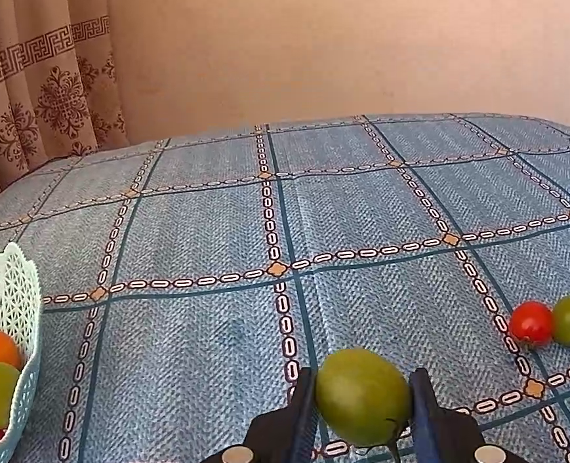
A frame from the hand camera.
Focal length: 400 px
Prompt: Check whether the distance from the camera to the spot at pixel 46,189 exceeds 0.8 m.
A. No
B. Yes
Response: A

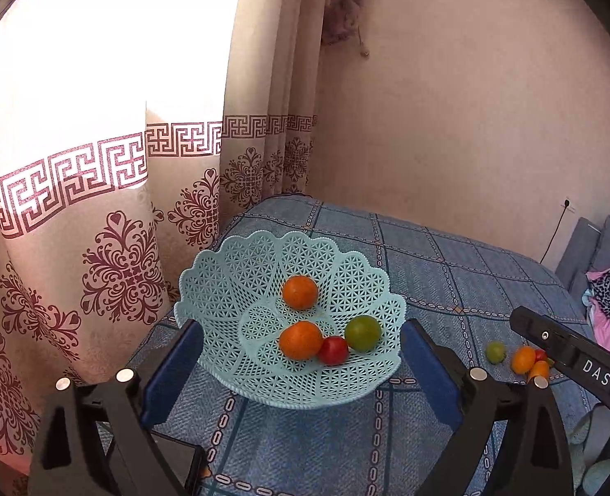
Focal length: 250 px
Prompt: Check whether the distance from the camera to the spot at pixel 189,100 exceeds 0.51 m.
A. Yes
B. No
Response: B

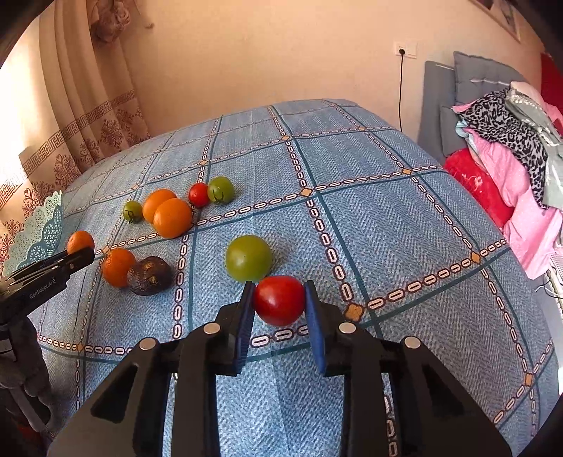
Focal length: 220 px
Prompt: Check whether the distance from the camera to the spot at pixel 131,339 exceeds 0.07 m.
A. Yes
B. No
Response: A

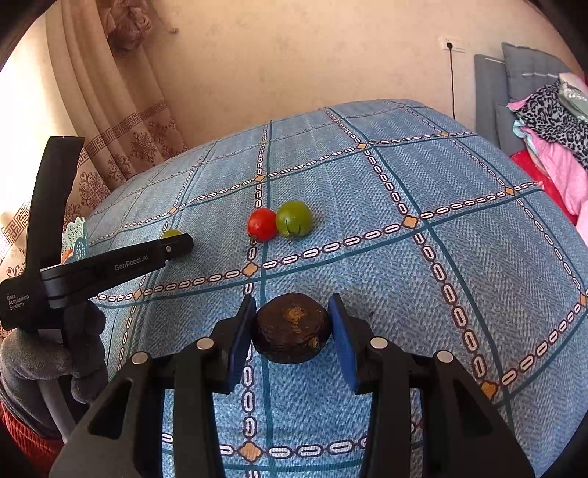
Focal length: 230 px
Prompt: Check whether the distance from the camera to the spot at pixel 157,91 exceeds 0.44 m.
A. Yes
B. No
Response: A

